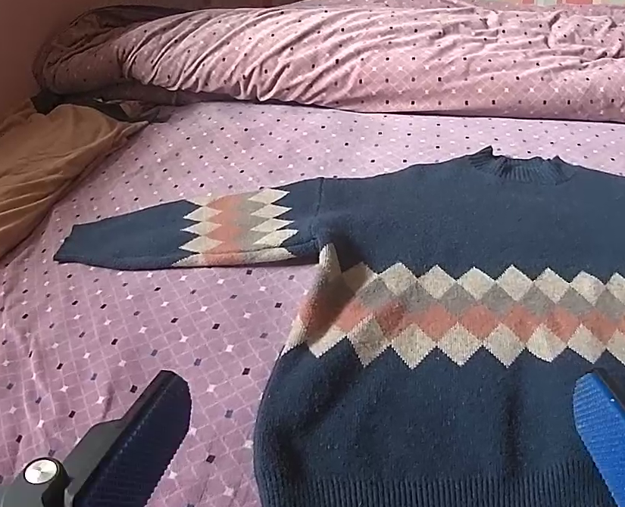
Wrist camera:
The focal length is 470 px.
How far apart, point to point, are point [605, 1] and the sweater located at [530, 365]?
67.8 in

Does the camera see the bed located at [151, 327] at a greater distance than the sweater located at [530, 365]? Write 1 for yes and 0 for no.
1

how far apart the bed located at [151, 327] and point [481, 35]
34.4 in

Guess how far point [375, 293] is from the lens.
19.1 in

For this image, is point [414, 437] less than 6 in away from the camera? Write 1 for yes and 0 for no.
0

Tell me how far into the scene point [481, 35] sits, measured from the camera.
35.4 in

